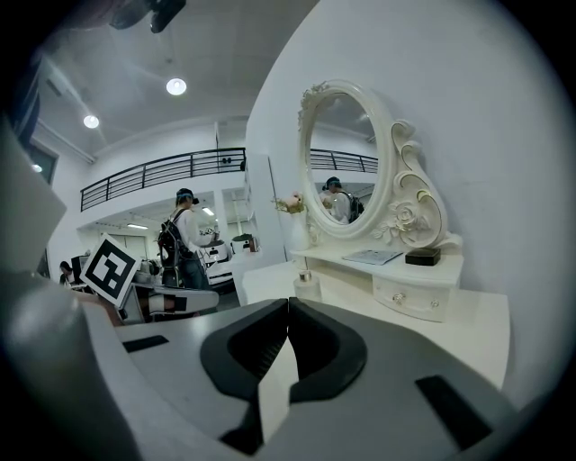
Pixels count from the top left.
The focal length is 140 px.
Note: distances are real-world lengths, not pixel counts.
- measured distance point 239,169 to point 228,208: 112 cm.
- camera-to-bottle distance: 31 cm.
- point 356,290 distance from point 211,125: 527 cm.
